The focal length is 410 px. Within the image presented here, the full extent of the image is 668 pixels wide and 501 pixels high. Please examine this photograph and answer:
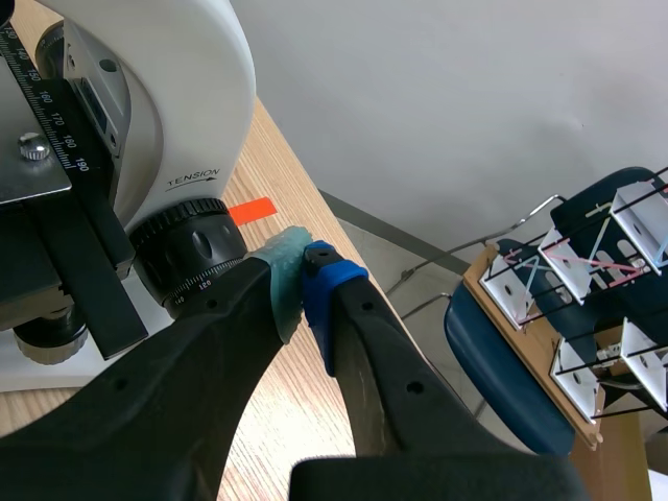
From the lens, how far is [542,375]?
0.973 m

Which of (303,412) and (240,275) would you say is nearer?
(240,275)

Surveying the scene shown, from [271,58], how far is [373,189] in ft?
1.714

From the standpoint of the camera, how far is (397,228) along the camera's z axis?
1.481 m

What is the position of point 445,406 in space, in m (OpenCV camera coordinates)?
(0.016, 0.024, 0.062)

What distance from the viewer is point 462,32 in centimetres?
86.7

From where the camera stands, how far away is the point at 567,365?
1017 mm

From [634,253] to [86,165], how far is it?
1.128m

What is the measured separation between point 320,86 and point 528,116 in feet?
1.744

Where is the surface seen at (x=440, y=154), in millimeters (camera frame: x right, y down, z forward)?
(288, -268, 1173)

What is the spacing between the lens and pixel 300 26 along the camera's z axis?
880 millimetres

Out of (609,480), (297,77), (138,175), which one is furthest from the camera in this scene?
(609,480)

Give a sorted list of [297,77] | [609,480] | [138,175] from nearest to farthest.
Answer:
1. [138,175]
2. [297,77]
3. [609,480]

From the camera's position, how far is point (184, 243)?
0.191m

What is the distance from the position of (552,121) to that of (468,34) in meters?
0.342

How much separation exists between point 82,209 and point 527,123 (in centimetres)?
112.0

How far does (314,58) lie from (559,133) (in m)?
0.660

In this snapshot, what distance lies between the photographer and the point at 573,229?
38.77 inches

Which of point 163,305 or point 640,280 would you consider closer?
point 163,305

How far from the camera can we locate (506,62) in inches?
35.99

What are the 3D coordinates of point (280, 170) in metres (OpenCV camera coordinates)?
(-0.066, -0.085, 0.448)

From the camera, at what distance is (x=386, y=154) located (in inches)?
46.95

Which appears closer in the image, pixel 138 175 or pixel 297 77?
pixel 138 175
